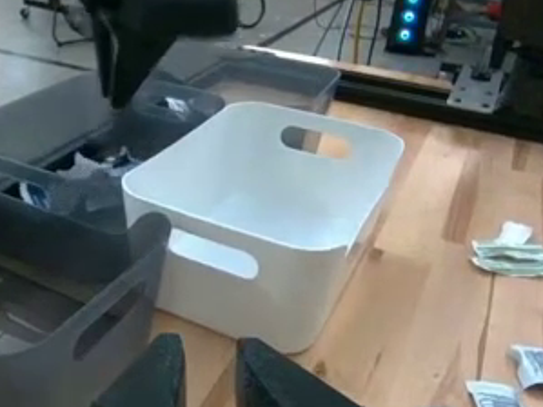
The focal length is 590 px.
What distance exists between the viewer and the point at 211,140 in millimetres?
471

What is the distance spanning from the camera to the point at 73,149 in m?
0.53

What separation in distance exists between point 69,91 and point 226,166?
157 mm

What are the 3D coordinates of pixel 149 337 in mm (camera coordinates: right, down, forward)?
(-75, 82, 352)

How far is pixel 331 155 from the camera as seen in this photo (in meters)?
0.50

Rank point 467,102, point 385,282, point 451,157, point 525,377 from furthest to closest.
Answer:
1. point 467,102
2. point 451,157
3. point 385,282
4. point 525,377

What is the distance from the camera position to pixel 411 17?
12.165 ft

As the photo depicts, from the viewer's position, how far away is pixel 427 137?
71.6 cm

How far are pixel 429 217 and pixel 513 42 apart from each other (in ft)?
0.94

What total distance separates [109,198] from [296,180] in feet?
0.62

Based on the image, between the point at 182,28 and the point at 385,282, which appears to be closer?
the point at 182,28

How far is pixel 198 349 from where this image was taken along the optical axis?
356 mm

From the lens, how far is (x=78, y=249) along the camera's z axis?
0.37m

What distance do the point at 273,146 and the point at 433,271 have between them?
162 mm

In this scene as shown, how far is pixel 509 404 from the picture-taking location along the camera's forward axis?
1.157ft

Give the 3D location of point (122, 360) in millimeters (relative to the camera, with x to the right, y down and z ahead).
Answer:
(-82, 87, 313)

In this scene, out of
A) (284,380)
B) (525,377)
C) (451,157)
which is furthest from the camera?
(451,157)

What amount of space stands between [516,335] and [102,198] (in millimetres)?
287

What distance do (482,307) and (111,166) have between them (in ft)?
1.08

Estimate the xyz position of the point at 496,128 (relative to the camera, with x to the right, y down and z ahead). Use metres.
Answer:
(0.255, -0.085, 0.753)

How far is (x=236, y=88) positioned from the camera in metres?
0.71

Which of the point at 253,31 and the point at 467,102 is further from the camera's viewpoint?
the point at 253,31

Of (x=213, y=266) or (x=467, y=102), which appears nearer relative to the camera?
(x=213, y=266)
